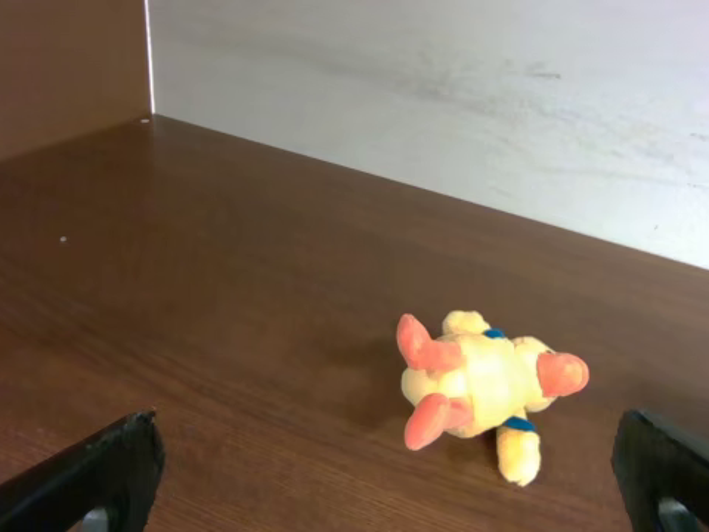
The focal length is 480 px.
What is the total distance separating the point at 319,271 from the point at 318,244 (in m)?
0.05

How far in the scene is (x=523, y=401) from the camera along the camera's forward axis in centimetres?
29.3

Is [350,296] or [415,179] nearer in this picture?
[350,296]

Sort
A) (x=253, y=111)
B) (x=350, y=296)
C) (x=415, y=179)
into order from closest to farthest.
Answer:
(x=350, y=296), (x=415, y=179), (x=253, y=111)

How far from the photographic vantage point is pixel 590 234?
577 mm

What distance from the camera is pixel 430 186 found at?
24.76 inches

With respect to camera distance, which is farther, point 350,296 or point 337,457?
point 350,296

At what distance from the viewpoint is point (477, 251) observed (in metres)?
0.51

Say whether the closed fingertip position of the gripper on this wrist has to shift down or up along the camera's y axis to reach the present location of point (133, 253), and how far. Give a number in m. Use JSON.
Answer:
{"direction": "up", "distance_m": 0.045}

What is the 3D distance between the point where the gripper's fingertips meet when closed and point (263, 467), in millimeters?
204

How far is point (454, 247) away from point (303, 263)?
16.6 centimetres

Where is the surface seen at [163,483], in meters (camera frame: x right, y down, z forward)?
(-0.100, 0.115, 0.260)

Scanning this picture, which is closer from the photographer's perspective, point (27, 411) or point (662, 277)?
point (27, 411)

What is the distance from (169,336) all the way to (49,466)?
0.966 feet

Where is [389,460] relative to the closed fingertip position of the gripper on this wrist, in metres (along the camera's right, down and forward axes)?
(0.014, 0.082, 0.190)

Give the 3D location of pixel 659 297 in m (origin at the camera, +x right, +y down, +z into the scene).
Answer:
(0.320, 0.033, 0.477)

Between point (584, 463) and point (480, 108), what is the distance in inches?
16.27

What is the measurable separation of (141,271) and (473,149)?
0.40 meters

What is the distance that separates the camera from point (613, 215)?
1.823 ft

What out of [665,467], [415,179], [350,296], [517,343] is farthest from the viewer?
[415,179]

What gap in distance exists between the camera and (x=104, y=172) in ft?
1.84

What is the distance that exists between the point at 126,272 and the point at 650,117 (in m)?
0.55

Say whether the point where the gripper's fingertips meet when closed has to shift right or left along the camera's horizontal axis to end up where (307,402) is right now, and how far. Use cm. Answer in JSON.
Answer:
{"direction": "left", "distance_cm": 3.6}

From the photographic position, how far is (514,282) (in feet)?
1.53

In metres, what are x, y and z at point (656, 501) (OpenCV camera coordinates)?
(0.052, 0.041, 0.078)

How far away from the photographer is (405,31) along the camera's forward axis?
0.56m

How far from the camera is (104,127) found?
26.57 inches
